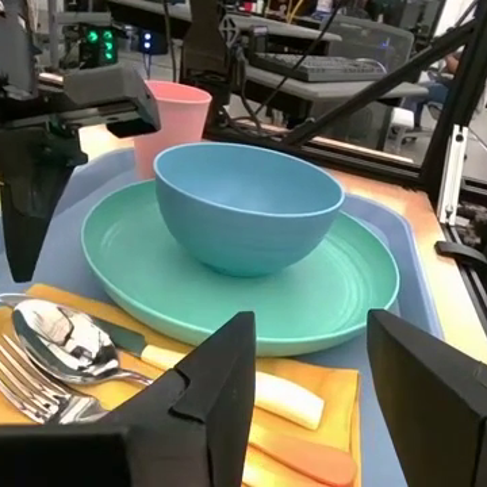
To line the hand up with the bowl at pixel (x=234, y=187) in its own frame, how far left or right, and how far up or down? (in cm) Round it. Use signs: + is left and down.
4, 3
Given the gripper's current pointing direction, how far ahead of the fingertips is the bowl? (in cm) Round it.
30
